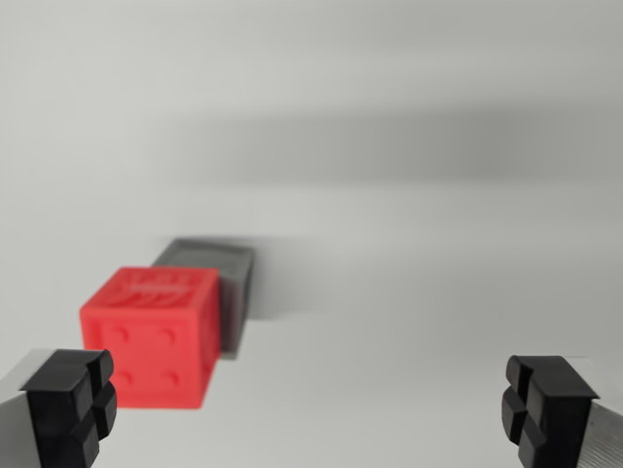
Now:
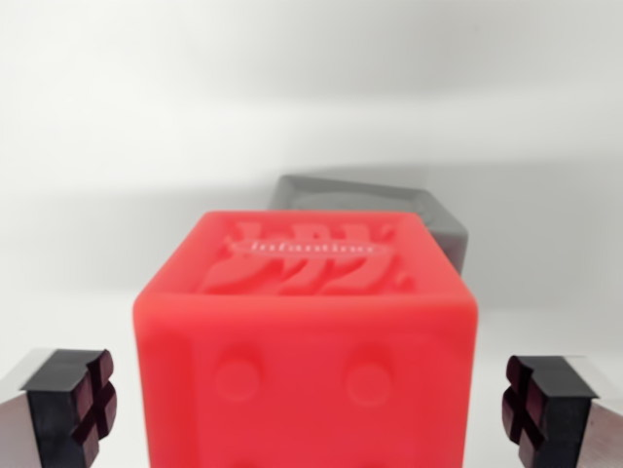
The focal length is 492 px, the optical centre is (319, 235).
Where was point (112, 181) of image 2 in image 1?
[83, 240]
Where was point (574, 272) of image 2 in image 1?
[336, 293]
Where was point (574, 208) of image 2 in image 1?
[331, 259]
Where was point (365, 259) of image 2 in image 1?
[175, 293]
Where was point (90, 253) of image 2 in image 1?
[70, 277]
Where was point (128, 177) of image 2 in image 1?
[91, 238]
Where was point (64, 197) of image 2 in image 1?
[57, 247]
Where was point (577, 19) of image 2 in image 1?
[322, 167]
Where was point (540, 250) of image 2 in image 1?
[316, 280]
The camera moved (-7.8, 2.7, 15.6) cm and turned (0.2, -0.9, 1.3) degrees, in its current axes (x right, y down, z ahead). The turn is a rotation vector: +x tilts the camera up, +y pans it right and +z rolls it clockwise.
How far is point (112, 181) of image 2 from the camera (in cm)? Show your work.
Same point in image 1: (83, 240)
Lens distortion: small
Without the rotation = (83, 240) rotated by (-0.2, 0.9, -1.3) degrees = (93, 247)
Disparity in y = 247 - 181 = 66 px
Pixels from centre = 247 - 235 = 12 px
Depth = (focal length * move down - pixels from centre * move ahead) / disparity = (492 * 2.7 - 12 * 15.6) / 66 = (1328.4 - 187.2) / 66 = 1141.2 / 66 = 17.3 cm
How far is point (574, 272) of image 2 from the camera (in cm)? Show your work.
Same point in image 1: (336, 293)
Lens distortion: small
Without the rotation = (336, 293) rotated by (-0.2, 0.9, -1.3) degrees = (345, 294)
Disparity in x = 345 - 574 = -229 px
Pixels from centre = 345 - 319 = 26 px
Depth = (focal length * move right - pixels from centre * move ahead) / disparity = (492 * (-7.8) - 26 * 15.6) / (-229) = (-3837.6 - 405.6) / (-229) = -4243.2 / (-229) = 18.5 cm
